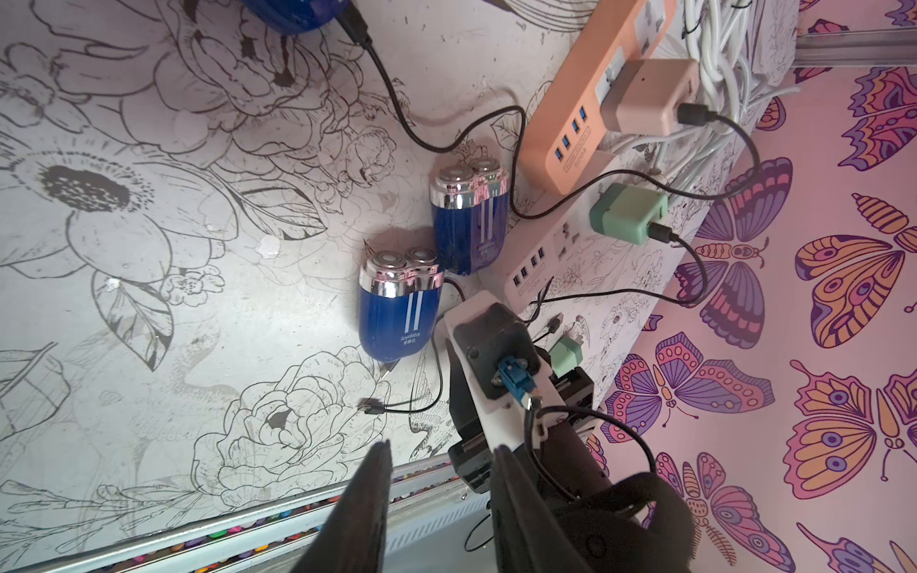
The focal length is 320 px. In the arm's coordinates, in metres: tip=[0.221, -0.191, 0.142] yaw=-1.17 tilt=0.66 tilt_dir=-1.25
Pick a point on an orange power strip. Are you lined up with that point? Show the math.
Orange power strip: pixel (622, 32)
Where the gripper would land, going straight down: (302, 278)
Error right in the picture: about 0.233 m
Error up in the picture: about 0.120 m
Picture right, in the arm's axes = (cos(yaw), sin(yaw)) = (cos(-1.17), sin(-1.17)) = (0.390, -0.921)
Picture up, in the arm's axes = (-sin(yaw), cos(yaw)) = (0.921, 0.390)
Move = error right * picture right + error up * picture up = 0.233 * (0.390, -0.921) + 0.120 * (0.921, 0.390) = (0.201, -0.168) m
Goal = tip + move = (0.221, -0.191) + (0.201, -0.168) = (0.422, -0.359) m
Length of the move = sqrt(0.201^2 + (-0.168)^2) = 0.262 m
Lined up (within 0.02 m)? 0.262 >= 0.02, so no
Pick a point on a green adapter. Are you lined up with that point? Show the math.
Green adapter: pixel (628, 207)
Where the gripper would land, going straight down: (302, 278)
Error right in the picture: about 0.252 m
Error up in the picture: about 0.005 m
Picture right, in the arm's axes = (cos(yaw), sin(yaw)) = (cos(-1.17), sin(-1.17)) = (0.390, -0.921)
Picture up, in the arm's axes = (-sin(yaw), cos(yaw)) = (0.921, 0.390)
Move = error right * picture right + error up * picture up = 0.252 * (0.390, -0.921) + 0.005 * (0.921, 0.390) = (0.103, -0.230) m
Goal = tip + move = (0.221, -0.191) + (0.103, -0.230) = (0.324, -0.421) m
Length of the move = sqrt(0.103^2 + (-0.230)^2) = 0.252 m
Lined up (within 0.02 m)? 0.252 >= 0.02, so no
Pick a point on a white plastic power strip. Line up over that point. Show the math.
White plastic power strip: pixel (539, 245)
Where the gripper would land, going straight down: (302, 278)
Error right in the picture: about 0.177 m
Error up in the picture: about -0.018 m (as if seen from straight overhead; perspective puts the point's pixel above the landing spot)
Picture right, in the arm's axes = (cos(yaw), sin(yaw)) = (cos(-1.17), sin(-1.17)) = (0.390, -0.921)
Picture up, in the arm's axes = (-sin(yaw), cos(yaw)) = (0.921, 0.390)
Move = error right * picture right + error up * picture up = 0.177 * (0.390, -0.921) + (-0.018) * (0.921, 0.390) = (0.052, -0.170) m
Goal = tip + move = (0.221, -0.191) + (0.052, -0.170) = (0.273, -0.361) m
Length of the move = sqrt(0.052^2 + (-0.170)^2) = 0.178 m
Lined up already (within 0.02 m)? 0.178 >= 0.02, so no
